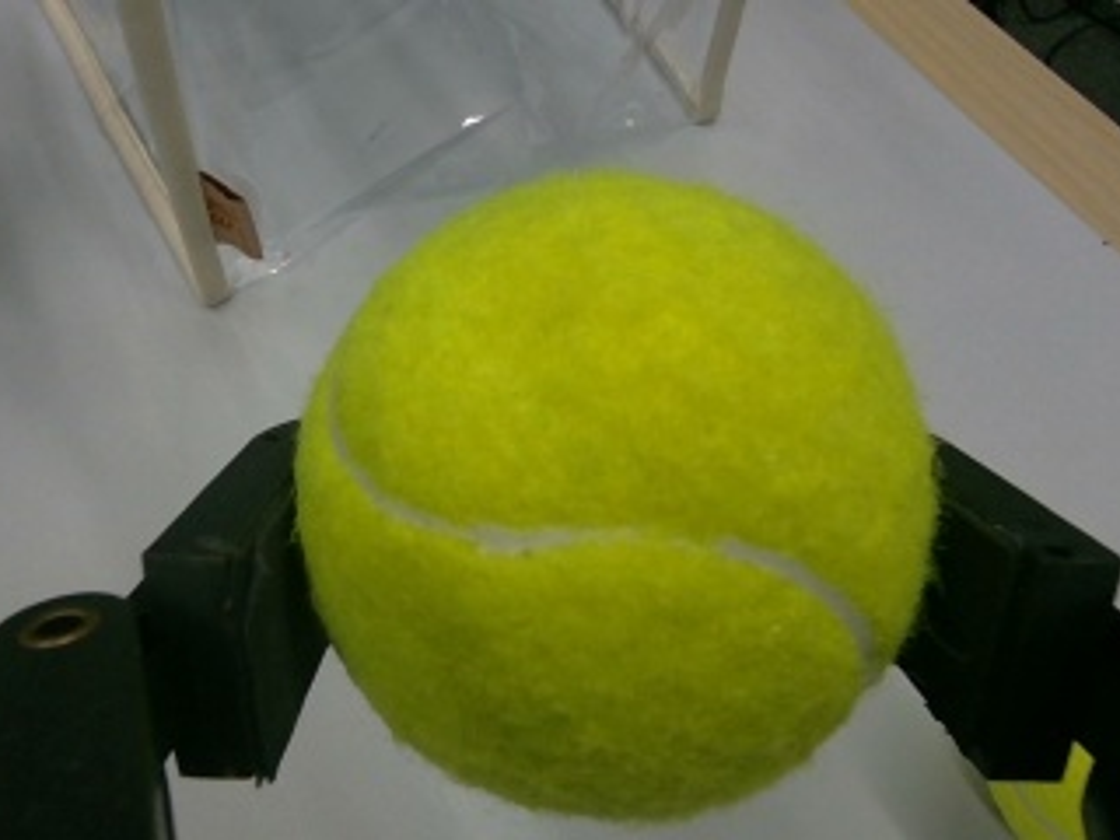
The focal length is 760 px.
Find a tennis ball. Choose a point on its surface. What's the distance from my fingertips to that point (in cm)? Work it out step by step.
Where the fingertips would meet: at (587, 463), depth ~ 11.2 cm
Tennis ball: at (617, 481), depth ~ 5.6 cm
Ahead = object depth - fingertip depth = 5.6 - 11.2 = -5.6 cm
Right of the fingertips ~ -0.2 cm
Down from the fingertips ~ -0.2 cm
Straight-line distance = sqrt(ahead**2 + right**2 + down**2) = sqrt((-5.6)**2 + (-0.2)**2 + (-0.2)**2) = 5.6 cm
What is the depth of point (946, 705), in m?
0.078
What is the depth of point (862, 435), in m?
0.060
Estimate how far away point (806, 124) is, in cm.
34.3
